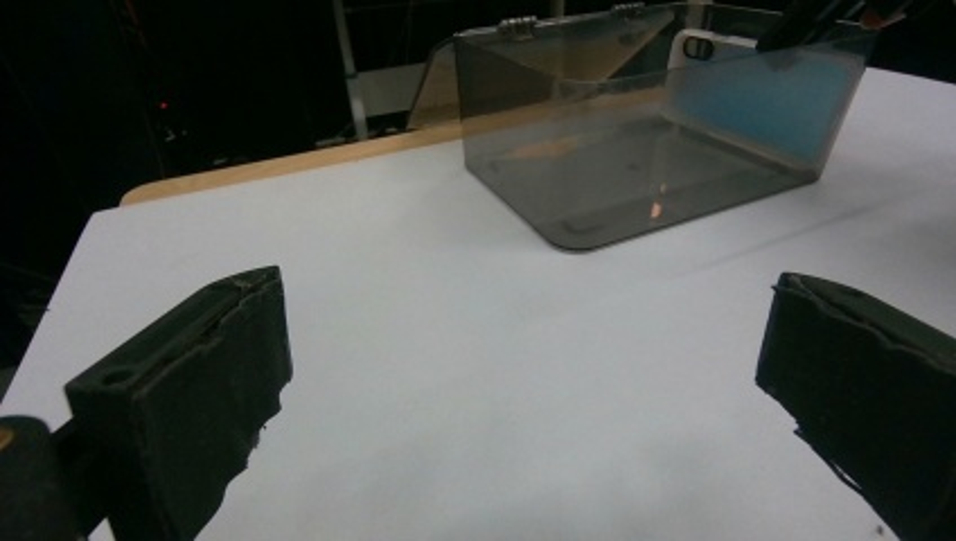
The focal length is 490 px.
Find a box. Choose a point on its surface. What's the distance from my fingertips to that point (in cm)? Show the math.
Where the fingertips would meet: pixel (519, 303), depth ≈ 11.4 cm
Box: pixel (641, 125), depth ≈ 25.3 cm
Forward = object depth - fingertip depth = 25.3 - 11.4 = 13.9 cm
Right of the fingertips ≈ 7.5 cm
Down from the fingertips ≈ -8.3 cm
Straight-line distance = sqrt(forward^2 + right^2 + down^2) = sqrt(13.9^2 + 7.5^2 + (-8.3)^2) = 17.8 cm
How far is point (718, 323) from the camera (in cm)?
23.6
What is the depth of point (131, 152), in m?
1.190
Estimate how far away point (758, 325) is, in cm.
23.2
